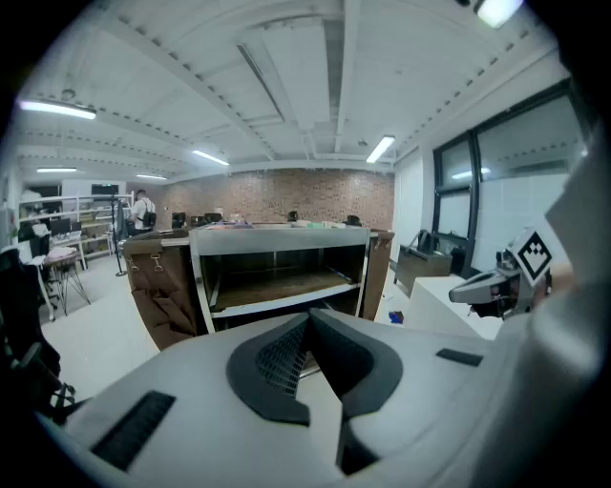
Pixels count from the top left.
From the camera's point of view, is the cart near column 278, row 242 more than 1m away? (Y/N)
N
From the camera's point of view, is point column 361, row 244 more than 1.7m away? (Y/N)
N
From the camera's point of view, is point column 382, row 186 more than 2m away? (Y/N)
Y
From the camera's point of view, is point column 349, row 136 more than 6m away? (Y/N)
N
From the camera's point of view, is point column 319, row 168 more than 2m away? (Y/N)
Y
